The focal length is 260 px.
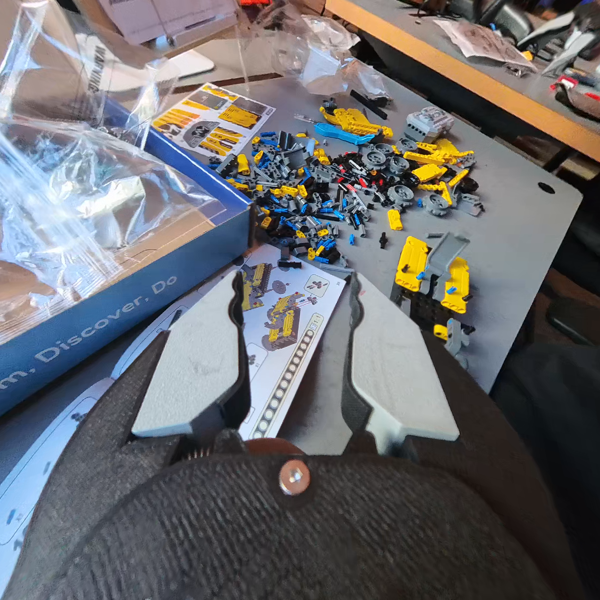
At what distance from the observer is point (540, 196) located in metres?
0.472

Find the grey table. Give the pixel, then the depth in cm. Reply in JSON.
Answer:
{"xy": [509, 243], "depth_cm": 37.8}

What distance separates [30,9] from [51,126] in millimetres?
95

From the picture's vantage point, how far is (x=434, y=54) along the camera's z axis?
55.5cm

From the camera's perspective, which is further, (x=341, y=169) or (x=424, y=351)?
(x=341, y=169)

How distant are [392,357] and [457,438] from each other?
0.086 feet

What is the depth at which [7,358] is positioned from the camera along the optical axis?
0.440 feet

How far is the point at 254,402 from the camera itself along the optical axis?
18.9 centimetres

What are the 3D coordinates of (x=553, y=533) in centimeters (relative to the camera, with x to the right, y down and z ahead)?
(4.5, 4.2, 4.7)

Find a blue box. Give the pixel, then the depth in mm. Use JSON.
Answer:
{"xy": [130, 289], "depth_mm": 171}

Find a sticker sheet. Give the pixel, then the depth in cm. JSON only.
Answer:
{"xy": [213, 123], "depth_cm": 38.1}

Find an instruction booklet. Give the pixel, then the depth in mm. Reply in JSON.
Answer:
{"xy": [289, 326], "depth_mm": 236}

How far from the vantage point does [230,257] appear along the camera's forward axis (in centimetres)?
24.4

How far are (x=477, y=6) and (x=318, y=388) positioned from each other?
1092 mm

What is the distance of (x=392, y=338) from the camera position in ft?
0.289

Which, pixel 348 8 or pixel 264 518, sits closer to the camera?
pixel 264 518

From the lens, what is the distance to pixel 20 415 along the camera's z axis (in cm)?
16.7

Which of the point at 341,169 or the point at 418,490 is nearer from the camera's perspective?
the point at 418,490

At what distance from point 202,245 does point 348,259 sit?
0.165m

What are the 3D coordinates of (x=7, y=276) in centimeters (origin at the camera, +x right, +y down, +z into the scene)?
(-16.2, -1.3, 14.1)

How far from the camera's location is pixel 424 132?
45.8 centimetres
